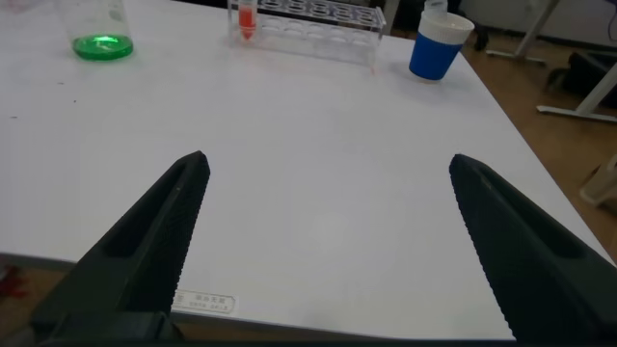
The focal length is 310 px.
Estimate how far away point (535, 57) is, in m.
2.902
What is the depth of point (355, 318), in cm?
22.0
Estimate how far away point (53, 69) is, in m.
0.392
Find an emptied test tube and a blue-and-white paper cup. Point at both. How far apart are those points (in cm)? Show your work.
Emptied test tube: at (245, 13), depth ≈ 48.1 cm
Blue-and-white paper cup: at (444, 30), depth ≈ 44.2 cm
Gap across the image ≈ 29.5 cm
Depth gap = 48.1 − 44.2 = 3.9 cm
Distance = √(gap across the image² + depth gap²) = √(29.5² + 3.9²) = 29.8 cm
